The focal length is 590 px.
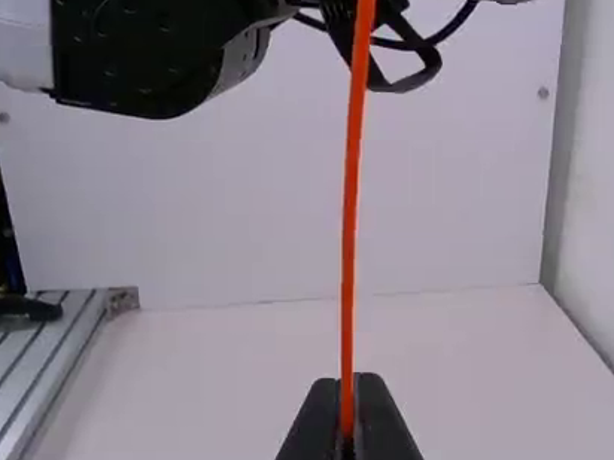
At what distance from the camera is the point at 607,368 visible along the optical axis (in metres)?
0.717

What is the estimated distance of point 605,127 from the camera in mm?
728

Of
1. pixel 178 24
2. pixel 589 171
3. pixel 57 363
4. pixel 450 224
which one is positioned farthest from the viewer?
pixel 450 224

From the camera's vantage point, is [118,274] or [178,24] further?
[118,274]

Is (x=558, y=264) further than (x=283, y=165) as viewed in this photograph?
Yes

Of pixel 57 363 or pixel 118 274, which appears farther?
pixel 118 274

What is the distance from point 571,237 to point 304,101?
440 millimetres

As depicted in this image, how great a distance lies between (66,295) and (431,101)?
0.596 m

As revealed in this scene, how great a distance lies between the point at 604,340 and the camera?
2.509 ft

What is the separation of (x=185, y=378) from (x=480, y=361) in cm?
37.1

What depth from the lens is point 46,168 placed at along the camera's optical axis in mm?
826

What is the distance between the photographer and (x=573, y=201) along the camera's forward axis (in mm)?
837

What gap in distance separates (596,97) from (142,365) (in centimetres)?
69.3

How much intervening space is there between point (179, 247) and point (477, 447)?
49.1 cm

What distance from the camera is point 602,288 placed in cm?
76.3

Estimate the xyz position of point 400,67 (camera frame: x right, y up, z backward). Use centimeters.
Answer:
(12.5, 21.8, -76.8)

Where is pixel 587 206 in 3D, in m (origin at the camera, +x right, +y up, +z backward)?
(0.394, 0.033, -0.792)

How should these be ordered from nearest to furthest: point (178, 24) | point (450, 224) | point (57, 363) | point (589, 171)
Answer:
point (178, 24)
point (57, 363)
point (589, 171)
point (450, 224)

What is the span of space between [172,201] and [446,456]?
494mm

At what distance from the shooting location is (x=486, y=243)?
88.4 cm

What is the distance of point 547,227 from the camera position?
0.885 metres

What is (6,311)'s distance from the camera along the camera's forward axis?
82.0 cm

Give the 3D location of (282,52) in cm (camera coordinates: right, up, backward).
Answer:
(-3.2, 23.4, -76.3)
